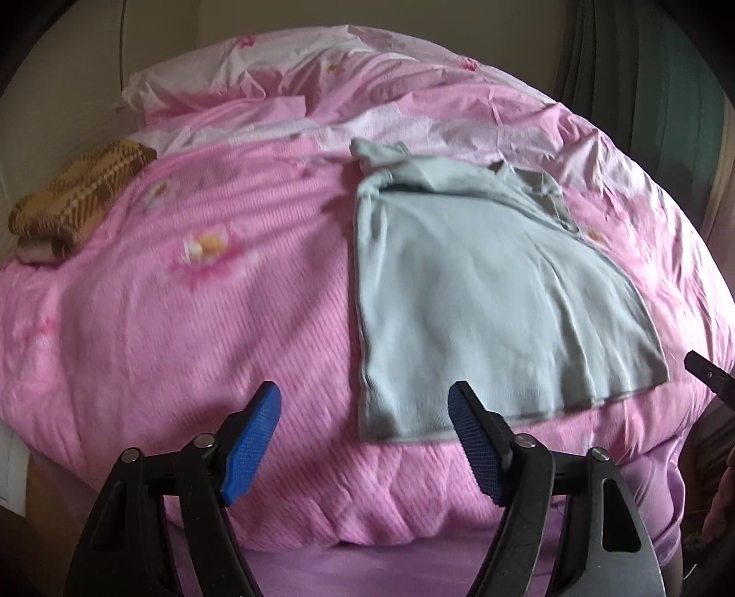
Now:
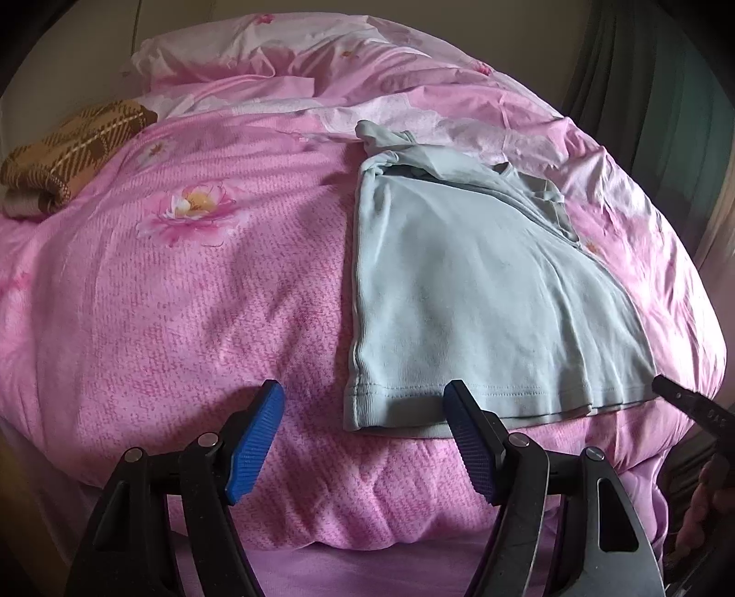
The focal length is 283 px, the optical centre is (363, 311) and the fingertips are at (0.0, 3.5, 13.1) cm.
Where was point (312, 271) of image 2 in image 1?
[320, 301]
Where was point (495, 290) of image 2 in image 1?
[491, 300]
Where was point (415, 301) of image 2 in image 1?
[415, 321]
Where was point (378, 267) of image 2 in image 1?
[379, 294]
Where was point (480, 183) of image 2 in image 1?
[475, 189]
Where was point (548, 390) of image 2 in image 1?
[549, 388]
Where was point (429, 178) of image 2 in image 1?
[424, 192]
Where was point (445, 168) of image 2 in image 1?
[439, 179]
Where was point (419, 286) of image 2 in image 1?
[417, 307]
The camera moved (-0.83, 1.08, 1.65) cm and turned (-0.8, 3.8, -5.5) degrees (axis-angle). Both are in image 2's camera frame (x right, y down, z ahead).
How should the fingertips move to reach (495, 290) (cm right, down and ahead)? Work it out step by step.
In image 1: (491, 300)
Lens distortion: small
With the camera's turn undone = (491, 300) rotated by (0.8, -3.8, 5.5) degrees = (470, 308)
Shift in x = 470 - 495 = -25 px
Pixels from centre = 470 - 363 = 107 px
Depth = (focal length * move right - pixels from centre * move ahead) / shift = (283 * (-0.83) - 107 * 1.65) / (-25) = (-234.89 - 176.55) / (-25) = -411.44 / (-25) = 16.5 cm
Right of the camera ≈ 8.4 cm
Down from the camera ≈ -1.4 cm
Offset = (right, down, depth) - fingertips = (8.4, -1.4, 16.5) - (0.0, 3.5, 13.1) = (8.4, -4.9, 3.4) cm
Would closing now pinch that exact spot? no
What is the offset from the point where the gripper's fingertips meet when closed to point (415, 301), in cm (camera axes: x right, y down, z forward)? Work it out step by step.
In image 1: (415, 321)
Lens distortion: small
With the camera's turn undone = (415, 321) rotated by (0.8, -3.8, 5.5) degrees = (395, 321)
Shift in x = 395 - 415 = -20 px
Pixels from centre = 395 - 363 = 32 px
Depth = (focal length * move right - pixels from centre * move ahead) / shift = (283 * (-0.83) - 32 * 1.65) / (-20) = (-234.89 - 52.8) / (-20) = -287.69 / (-20) = 14.4 cm
Right of the camera = (x - centre x) * depth / focal length = (415 - 363) * 14.4 / 283 = 2.6 cm
Down from the camera = (y - centre y) * depth / focal length = (301 - 311) * 14.4 / 283 = -0.5 cm
Offset = (right, down, depth) - fingertips = (2.6, -0.5, 14.4) - (0.0, 3.5, 13.1) = (2.6, -4.0, 1.3) cm
Would closing now pinch that exact spot? no
